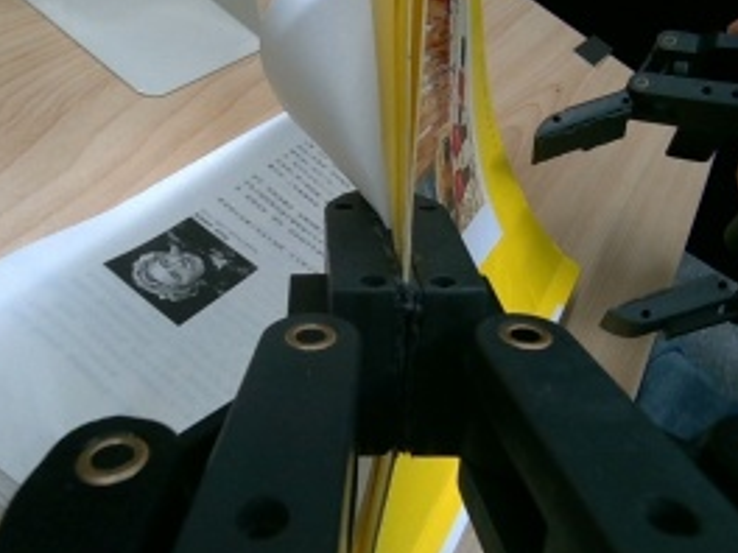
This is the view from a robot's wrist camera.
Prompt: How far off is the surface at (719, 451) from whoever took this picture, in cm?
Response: Maybe 6.1 cm.

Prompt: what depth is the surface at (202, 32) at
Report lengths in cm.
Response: About 29.9 cm.

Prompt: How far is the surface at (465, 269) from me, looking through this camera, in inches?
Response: Maybe 3.7 in.

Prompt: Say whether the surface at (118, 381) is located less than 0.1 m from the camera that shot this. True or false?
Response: False.

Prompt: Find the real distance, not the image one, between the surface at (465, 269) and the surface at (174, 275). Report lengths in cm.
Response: 15.0 cm

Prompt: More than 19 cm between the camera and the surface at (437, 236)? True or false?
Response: False.

